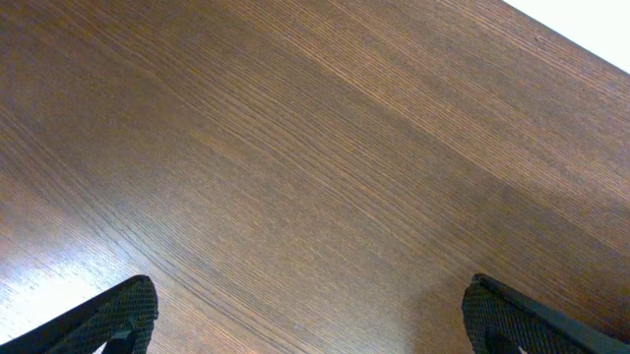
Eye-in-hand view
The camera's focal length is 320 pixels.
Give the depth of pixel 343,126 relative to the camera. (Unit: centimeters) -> about 31.9 centimeters
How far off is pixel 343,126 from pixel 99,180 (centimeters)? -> about 26.0 centimeters
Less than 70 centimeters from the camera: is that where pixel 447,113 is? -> yes
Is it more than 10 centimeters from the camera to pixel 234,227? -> yes
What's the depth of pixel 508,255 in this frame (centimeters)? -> about 31.0 centimeters
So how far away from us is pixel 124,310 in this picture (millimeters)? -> about 79 millimeters
